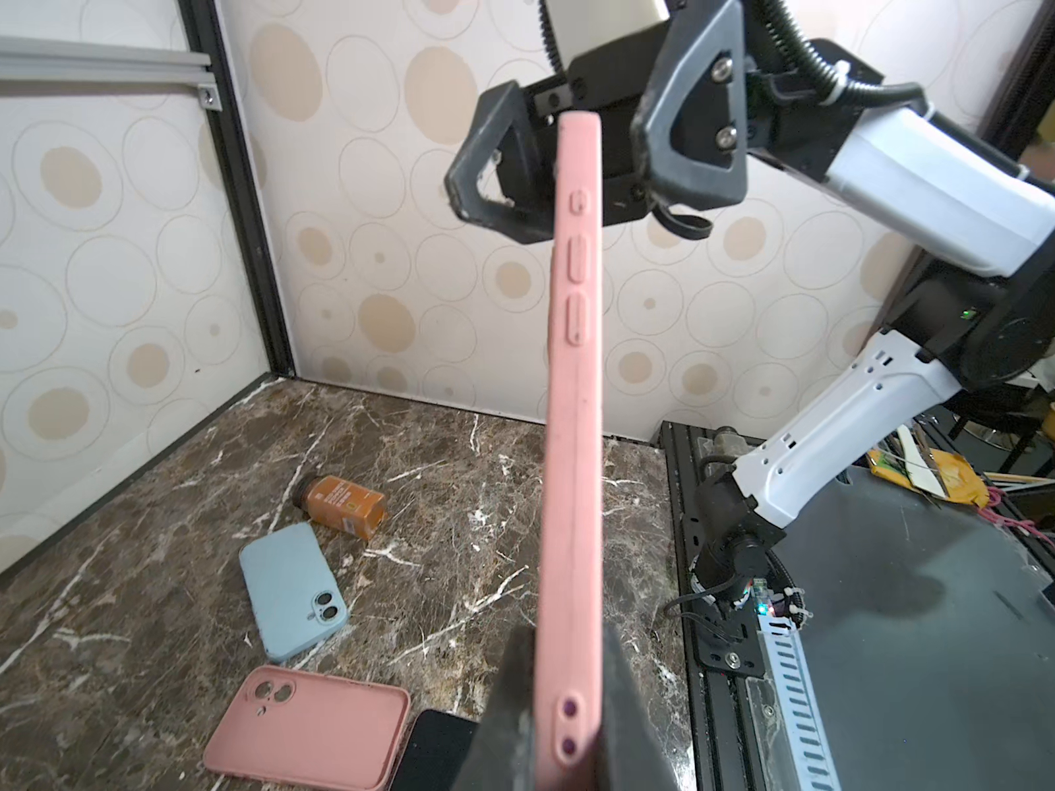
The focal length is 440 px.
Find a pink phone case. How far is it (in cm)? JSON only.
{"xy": [318, 734], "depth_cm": 38.1}
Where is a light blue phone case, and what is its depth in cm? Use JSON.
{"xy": [292, 586], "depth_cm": 47.4}
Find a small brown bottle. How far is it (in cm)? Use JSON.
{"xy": [336, 501], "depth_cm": 52.7}
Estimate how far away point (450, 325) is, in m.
0.773
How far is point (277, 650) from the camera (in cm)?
42.2
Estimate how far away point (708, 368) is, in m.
0.749
